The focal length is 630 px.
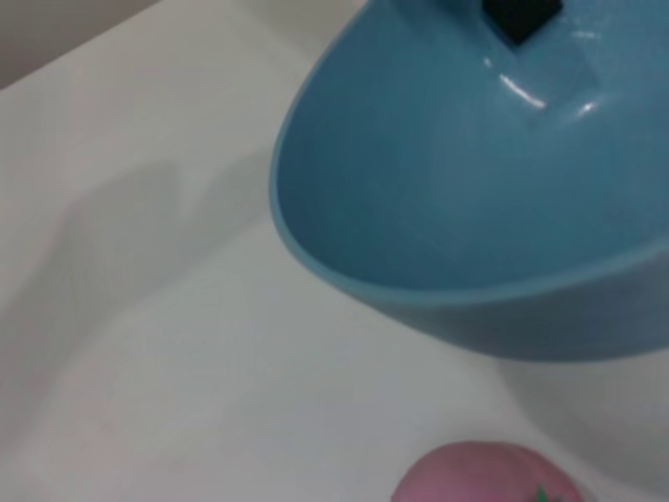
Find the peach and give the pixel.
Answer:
(483, 478)

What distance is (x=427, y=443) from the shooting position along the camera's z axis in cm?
24.0
